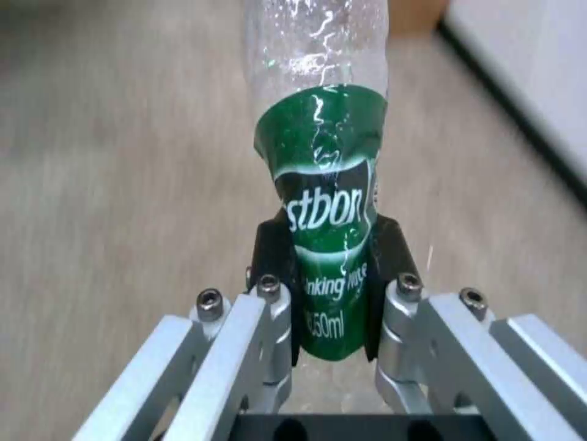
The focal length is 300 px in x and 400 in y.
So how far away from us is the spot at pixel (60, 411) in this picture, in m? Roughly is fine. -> approximately 0.26 meters
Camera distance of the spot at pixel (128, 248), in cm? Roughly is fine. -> approximately 34 centimeters
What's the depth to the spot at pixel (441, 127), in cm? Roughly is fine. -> approximately 65 centimeters
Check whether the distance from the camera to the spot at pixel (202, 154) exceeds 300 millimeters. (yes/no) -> yes
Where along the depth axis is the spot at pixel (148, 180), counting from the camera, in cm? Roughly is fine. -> approximately 38 centimeters
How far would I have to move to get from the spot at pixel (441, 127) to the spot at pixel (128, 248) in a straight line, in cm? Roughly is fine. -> approximately 62 centimeters
